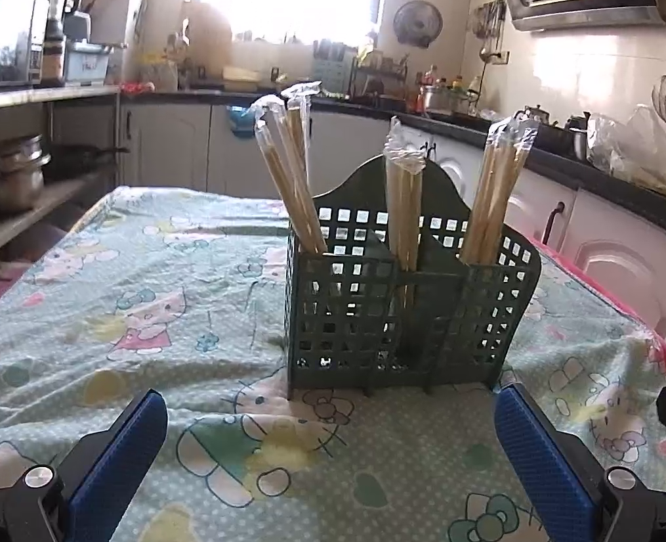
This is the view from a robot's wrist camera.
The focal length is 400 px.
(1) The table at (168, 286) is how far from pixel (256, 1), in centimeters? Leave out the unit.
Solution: 227.3
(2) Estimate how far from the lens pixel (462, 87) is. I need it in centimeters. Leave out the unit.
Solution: 211.1
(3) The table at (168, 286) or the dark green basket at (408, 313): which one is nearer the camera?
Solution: dark green basket
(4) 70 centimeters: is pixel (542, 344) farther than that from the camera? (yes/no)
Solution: no
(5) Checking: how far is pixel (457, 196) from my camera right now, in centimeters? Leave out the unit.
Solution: 31.5
